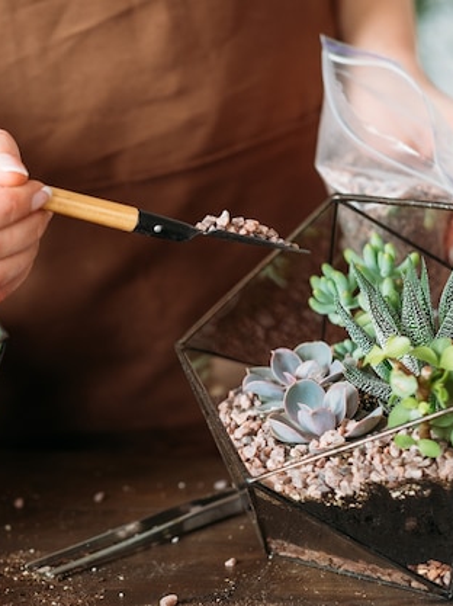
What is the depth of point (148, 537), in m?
0.764
